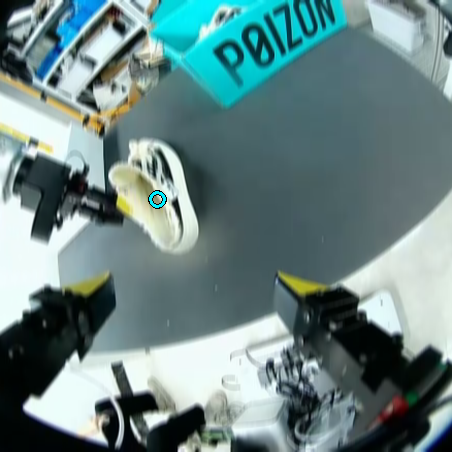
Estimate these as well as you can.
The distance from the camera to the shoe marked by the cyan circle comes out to thirty-seven centimetres.
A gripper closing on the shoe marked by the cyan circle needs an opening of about twelve centimetres.
